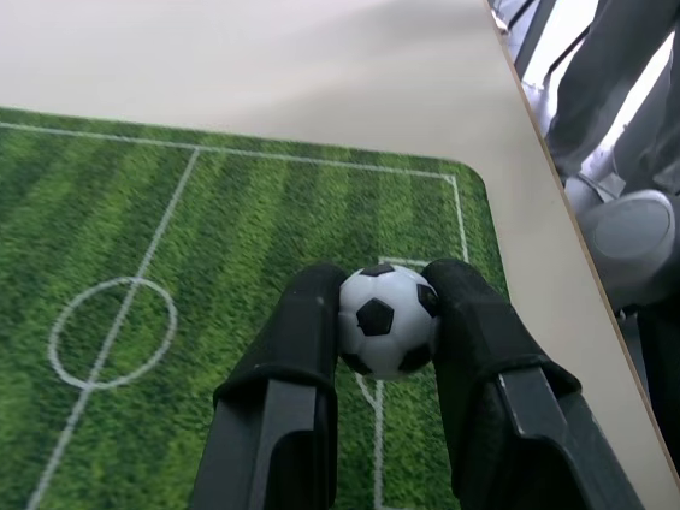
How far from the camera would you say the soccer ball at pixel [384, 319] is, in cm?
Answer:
Somewhere near 8.3 cm.
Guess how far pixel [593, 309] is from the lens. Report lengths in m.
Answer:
Maybe 0.154 m.
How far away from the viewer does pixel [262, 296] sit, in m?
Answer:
It's roughly 0.150 m from the lens.
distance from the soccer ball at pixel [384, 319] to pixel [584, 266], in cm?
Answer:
Somewhere around 11.5 cm.
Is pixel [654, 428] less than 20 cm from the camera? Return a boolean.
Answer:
true
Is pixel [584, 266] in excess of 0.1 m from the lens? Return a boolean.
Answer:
true
